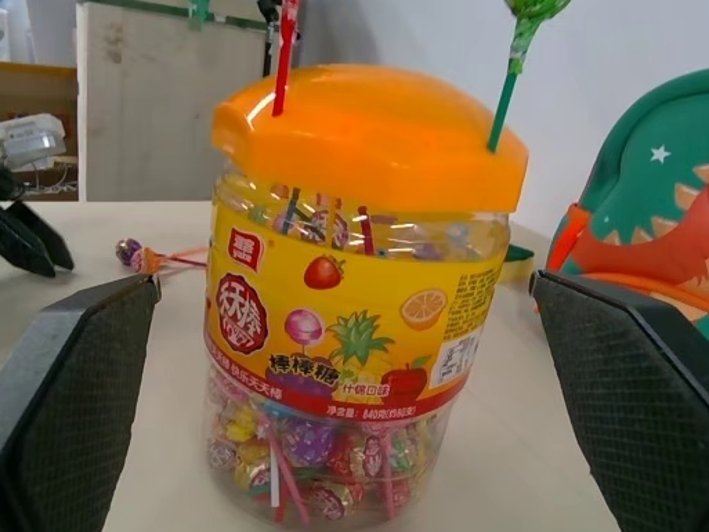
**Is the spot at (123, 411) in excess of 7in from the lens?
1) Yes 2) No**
2)

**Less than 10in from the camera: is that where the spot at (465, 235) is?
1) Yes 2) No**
1)

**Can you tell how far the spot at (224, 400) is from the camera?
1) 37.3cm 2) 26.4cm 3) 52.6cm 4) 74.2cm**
2)

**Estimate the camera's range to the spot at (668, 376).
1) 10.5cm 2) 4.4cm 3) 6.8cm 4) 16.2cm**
3)

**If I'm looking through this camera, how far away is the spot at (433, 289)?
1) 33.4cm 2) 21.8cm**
2)

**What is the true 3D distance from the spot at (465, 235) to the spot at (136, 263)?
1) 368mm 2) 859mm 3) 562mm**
1)

